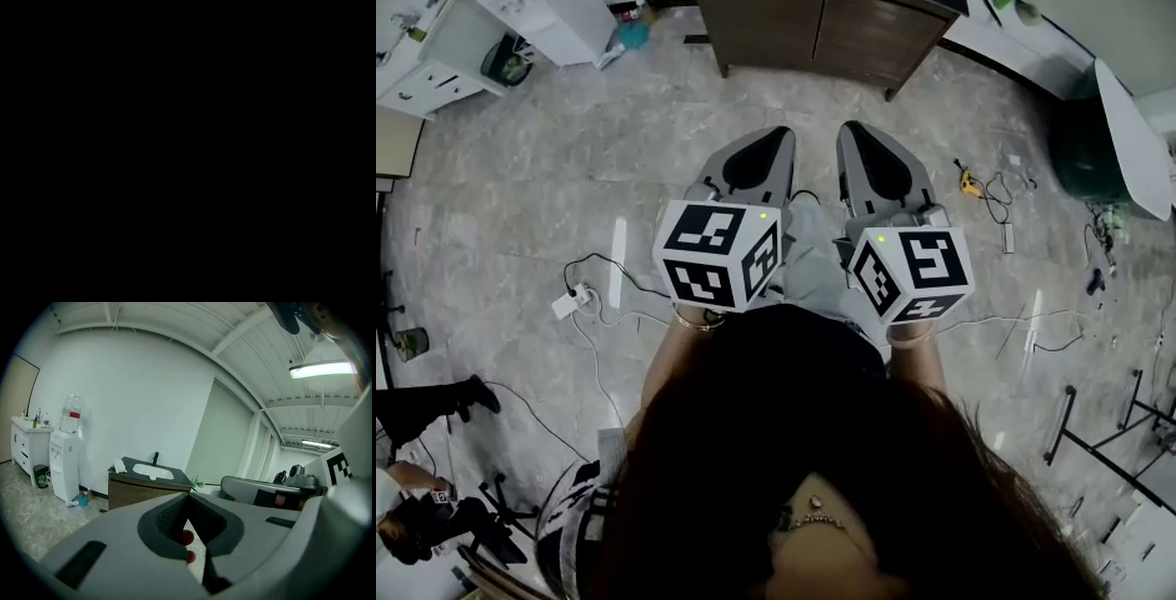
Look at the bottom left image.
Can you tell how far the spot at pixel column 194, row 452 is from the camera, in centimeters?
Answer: About 141.3 cm
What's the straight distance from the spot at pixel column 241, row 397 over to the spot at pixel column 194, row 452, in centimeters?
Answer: About 163.3 cm
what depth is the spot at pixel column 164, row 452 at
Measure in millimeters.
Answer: About 1114 mm
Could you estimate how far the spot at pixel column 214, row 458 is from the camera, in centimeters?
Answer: About 161.1 cm
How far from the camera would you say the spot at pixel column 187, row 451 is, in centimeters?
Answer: About 123.1 cm
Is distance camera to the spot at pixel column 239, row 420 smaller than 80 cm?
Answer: No
